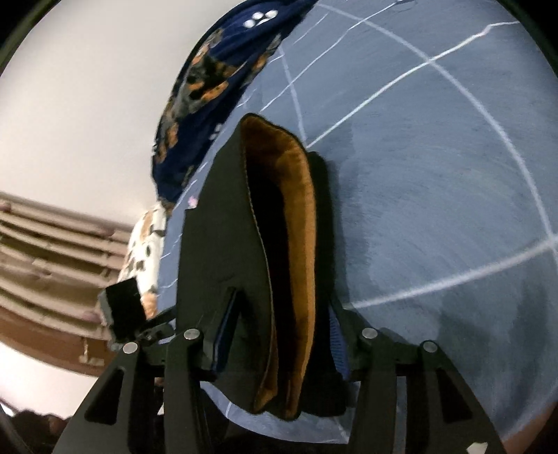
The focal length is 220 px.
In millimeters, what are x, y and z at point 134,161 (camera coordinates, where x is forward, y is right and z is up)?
(689, -579, 311)

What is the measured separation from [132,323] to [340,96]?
387 millimetres

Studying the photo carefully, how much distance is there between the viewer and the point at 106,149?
0.593 m

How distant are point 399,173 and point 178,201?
0.677m

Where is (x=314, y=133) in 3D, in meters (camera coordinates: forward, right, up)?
(0.157, 0.029, 0.084)

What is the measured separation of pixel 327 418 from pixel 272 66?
43.8 cm

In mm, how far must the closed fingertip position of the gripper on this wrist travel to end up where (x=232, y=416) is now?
152

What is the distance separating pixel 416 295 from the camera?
7.7 centimetres

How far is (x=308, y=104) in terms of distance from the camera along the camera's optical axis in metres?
0.172

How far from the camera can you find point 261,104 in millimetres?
266

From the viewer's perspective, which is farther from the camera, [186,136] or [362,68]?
[186,136]

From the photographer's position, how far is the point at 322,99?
0.156 metres

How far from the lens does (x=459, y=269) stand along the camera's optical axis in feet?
0.207

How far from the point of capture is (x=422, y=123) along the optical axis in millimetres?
83

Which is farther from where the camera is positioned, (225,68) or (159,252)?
(159,252)

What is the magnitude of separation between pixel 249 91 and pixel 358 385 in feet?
1.423

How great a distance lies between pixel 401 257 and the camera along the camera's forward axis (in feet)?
0.287

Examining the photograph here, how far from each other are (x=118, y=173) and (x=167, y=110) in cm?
45.0

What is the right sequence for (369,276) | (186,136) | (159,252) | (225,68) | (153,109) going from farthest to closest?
(159,252)
(153,109)
(186,136)
(225,68)
(369,276)

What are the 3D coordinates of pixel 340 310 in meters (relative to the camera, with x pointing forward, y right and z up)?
(0.092, 0.029, -0.033)

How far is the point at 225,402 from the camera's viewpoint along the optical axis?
0.173 meters

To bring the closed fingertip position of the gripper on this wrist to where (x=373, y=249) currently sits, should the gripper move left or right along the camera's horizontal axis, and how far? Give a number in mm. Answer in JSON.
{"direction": "right", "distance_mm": 47}

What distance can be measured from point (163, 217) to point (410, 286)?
944mm

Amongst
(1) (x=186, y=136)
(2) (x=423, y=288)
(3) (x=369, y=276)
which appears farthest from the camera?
(1) (x=186, y=136)

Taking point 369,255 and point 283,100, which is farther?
point 283,100

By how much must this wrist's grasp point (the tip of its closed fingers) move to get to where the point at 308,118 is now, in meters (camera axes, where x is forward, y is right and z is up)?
(0.039, 0.025, 0.141)

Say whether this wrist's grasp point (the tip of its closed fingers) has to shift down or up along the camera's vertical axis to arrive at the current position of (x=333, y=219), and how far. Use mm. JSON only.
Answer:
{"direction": "up", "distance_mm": 48}
